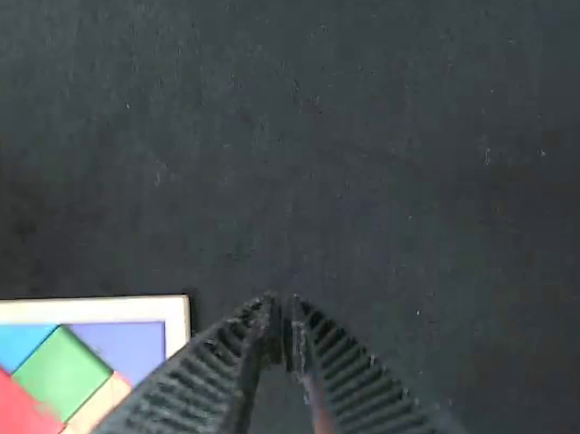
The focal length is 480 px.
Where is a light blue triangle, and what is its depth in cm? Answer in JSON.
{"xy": [9, 344], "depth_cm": 24.4}
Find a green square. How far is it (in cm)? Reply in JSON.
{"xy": [63, 373], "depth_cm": 24.4}
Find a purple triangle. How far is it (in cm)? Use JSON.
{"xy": [130, 346], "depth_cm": 24.6}
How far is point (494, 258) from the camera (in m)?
0.251
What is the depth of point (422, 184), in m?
0.249
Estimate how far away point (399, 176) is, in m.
0.248
